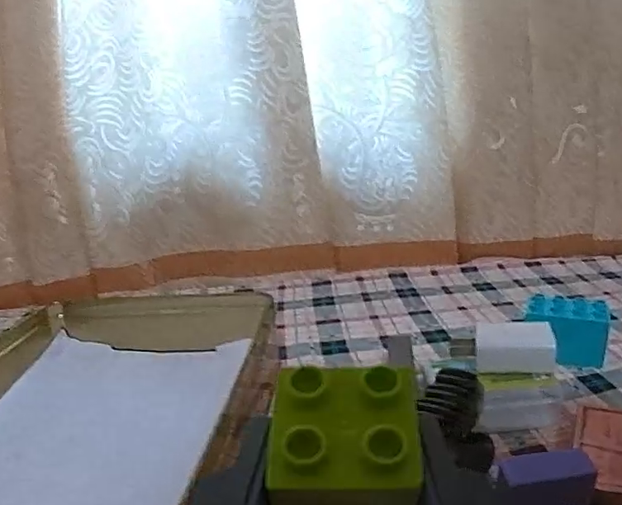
distance camera to the blue brick at (x=573, y=328) = 31.7 cm.
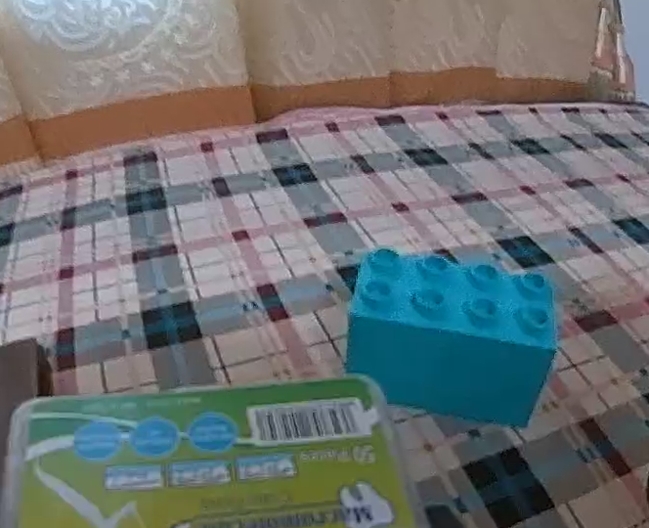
distance camera to the turquoise toy brick at (x=451, y=335) = 17.0 cm.
